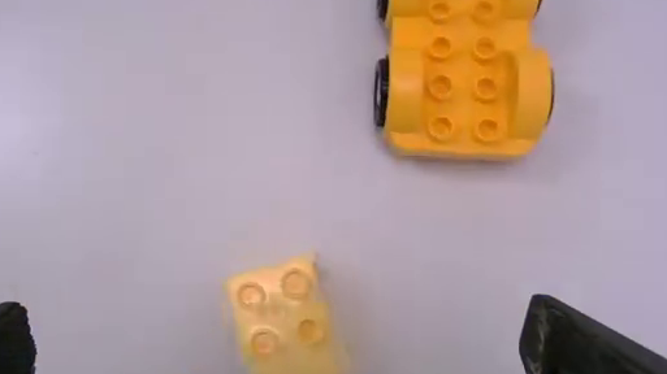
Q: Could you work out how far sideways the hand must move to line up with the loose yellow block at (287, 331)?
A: Roughly 0.5 centimetres to the right for the loose yellow block at (287, 331).
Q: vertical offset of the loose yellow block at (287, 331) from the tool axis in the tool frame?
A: 5.8 centimetres down relative to the gripper axis.
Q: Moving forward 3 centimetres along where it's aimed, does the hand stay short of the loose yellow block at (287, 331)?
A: Yes.
